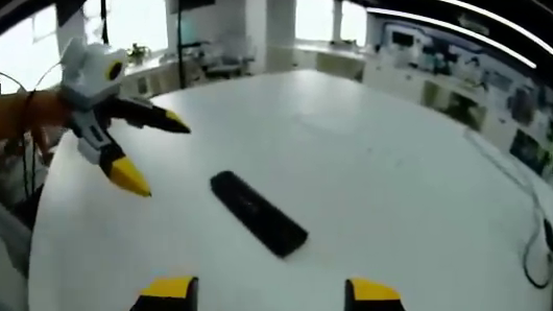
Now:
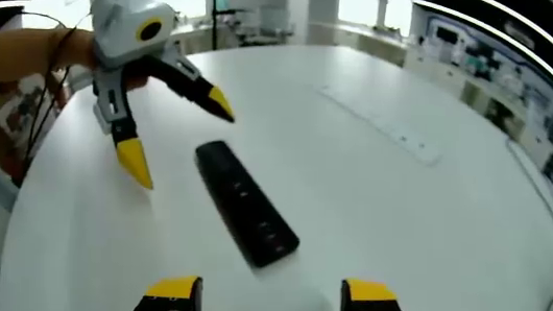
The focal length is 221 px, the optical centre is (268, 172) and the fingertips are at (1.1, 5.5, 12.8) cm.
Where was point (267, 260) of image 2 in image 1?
[286, 250]
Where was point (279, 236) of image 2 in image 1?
[290, 231]
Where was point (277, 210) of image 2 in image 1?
[283, 214]
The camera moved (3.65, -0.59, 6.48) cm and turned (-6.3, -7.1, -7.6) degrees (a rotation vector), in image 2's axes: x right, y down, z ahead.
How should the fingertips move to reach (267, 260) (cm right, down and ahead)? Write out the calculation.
In image 1: (286, 250)
Lens distortion: small
Without the rotation = (286, 250) rotated by (6.3, 7.1, 7.6) degrees = (304, 228)
Shift in x = 304 - 267 = 37 px
Pixels from centre = 304 - 268 = 36 px
Depth = (focal length * move right - pixels from centre * move ahead) / shift = (221 * 3.65 - 36 * 6.48) / 37 = (806.65 - 233.28) / 37 = 573.37 / 37 = 15.5 cm
Right of the camera: about -0.1 cm
Down from the camera: about 6.6 cm
Offset = (right, down, depth) - fingertips = (-0.1, 6.6, 15.5) - (1.1, 5.5, 12.8) = (-1.2, 1.1, 2.7) cm
If I closed now, would that point be between the fingertips? no
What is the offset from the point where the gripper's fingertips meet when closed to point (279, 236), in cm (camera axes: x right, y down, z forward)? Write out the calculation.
In image 1: (290, 231)
Lens distortion: small
Without the rotation = (290, 231) rotated by (6.3, 7.1, 7.6) degrees = (311, 211)
Shift in x = 311 - 279 = 32 px
Pixels from centre = 311 - 268 = 43 px
Depth = (focal length * move right - pixels from centre * move ahead) / shift = (221 * 3.65 - 43 * 6.48) / 32 = (806.65 - 278.64) / 32 = 528.01 / 32 = 16.5 cm
Right of the camera = (x - centre x) * depth / focal length = (279 - 268) * 16.5 / 221 = 0.8 cm
Down from the camera = (y - centre y) * depth / focal length = (236 - 172) * 16.5 / 221 = 4.8 cm
Offset = (right, down, depth) - fingertips = (0.8, 4.8, 16.5) - (1.1, 5.5, 12.8) = (-0.3, -0.7, 3.7) cm
If I closed now, would that point be between the fingertips? no
